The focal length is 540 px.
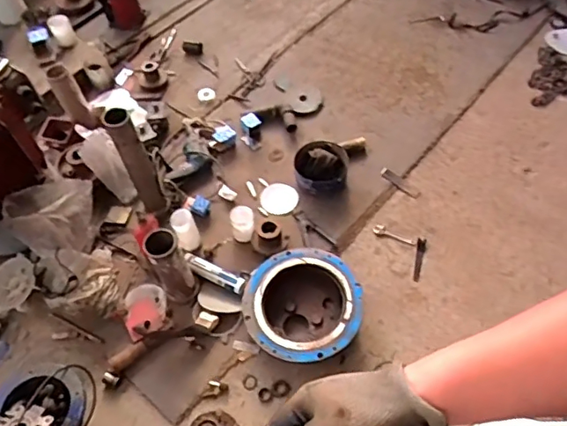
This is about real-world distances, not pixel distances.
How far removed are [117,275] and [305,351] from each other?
29.51 inches

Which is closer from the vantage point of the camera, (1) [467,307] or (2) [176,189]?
(1) [467,307]

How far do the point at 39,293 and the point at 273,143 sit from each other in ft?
3.480

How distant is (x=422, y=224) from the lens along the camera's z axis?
202.4cm

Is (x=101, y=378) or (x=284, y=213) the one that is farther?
(x=284, y=213)

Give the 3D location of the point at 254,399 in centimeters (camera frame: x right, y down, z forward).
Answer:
(-8.7, 55.6, 162.8)

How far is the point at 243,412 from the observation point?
5.258 ft

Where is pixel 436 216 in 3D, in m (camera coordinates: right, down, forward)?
(0.588, 0.012, 2.052)

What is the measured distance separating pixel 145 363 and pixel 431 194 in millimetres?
1229

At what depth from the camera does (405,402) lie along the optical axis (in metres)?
0.413

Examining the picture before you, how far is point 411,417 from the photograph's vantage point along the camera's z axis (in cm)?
41.5

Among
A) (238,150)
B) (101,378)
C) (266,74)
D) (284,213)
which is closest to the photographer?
(101,378)

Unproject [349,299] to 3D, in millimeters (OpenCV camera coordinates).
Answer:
(210, 273, 1699)

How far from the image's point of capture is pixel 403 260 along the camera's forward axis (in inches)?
75.39

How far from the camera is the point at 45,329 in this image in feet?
5.989

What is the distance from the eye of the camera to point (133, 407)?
1.598 m

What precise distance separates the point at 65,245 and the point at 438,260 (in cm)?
127.6

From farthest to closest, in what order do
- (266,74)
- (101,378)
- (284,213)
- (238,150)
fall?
1. (266,74)
2. (238,150)
3. (284,213)
4. (101,378)

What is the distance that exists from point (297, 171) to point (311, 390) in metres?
1.722

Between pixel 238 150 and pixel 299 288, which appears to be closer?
pixel 299 288

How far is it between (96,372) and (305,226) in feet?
2.763

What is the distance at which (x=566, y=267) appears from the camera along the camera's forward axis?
191.4 centimetres

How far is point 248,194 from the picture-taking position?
2.143 meters
